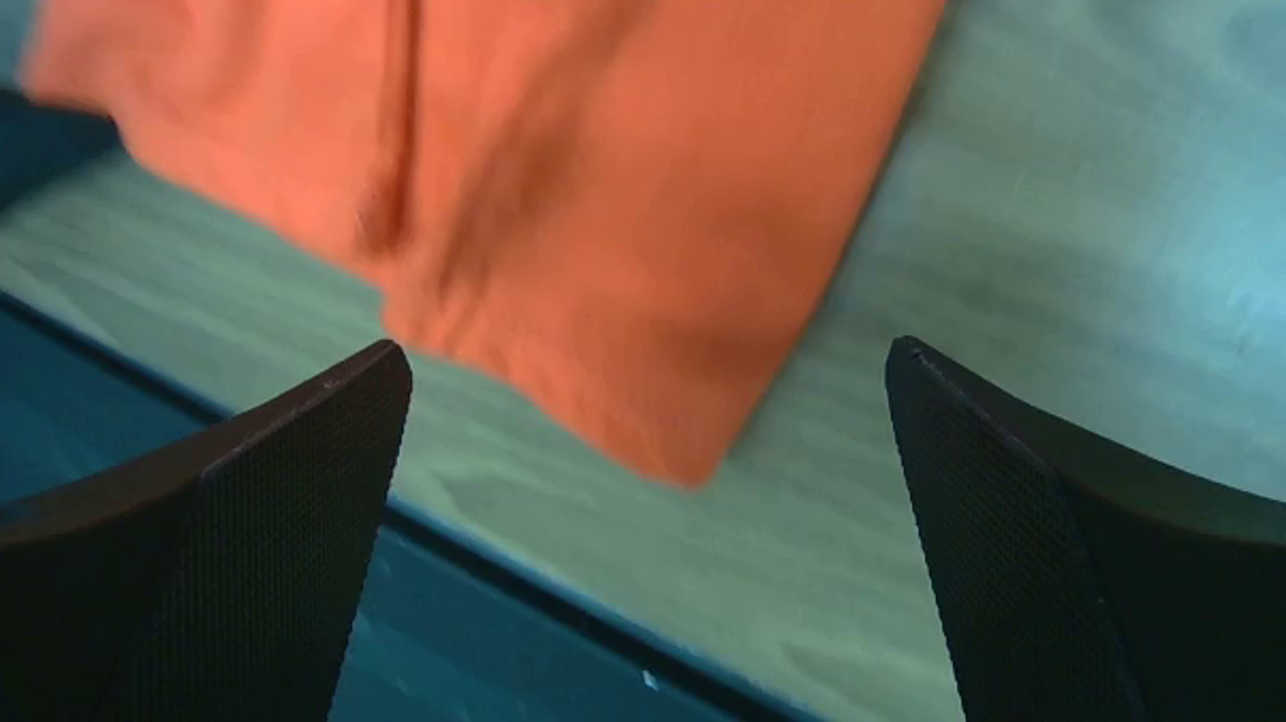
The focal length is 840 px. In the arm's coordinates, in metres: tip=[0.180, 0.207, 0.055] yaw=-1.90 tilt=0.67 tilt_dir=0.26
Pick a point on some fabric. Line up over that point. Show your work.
Fabric: at (550, 24)
Spot straight below the gripper: (708, 296)
Gap right in the picture: about -0.039 m
Gap up in the picture: about 0.054 m
Picture right, in the arm's axes = (cos(yaw), sin(yaw)) = (cos(-1.90), sin(-1.90)) = (-0.323, -0.946)
Picture up, in the arm's axes = (-sin(yaw), cos(yaw)) = (0.946, -0.323)
Move = gap right * picture right + gap up * picture up = -0.039 * (-0.323, -0.946) + 0.054 * (0.946, -0.323) = (0.064, 0.019) m
Goal = tip + move = (0.180, 0.207) + (0.064, 0.019) = (0.244, 0.226) m
Length of the move = sqrt(0.064^2 + 0.019^2) = 0.067 m
Lined up before moving (within 0.02 m)? 0.067 >= 0.02, so no
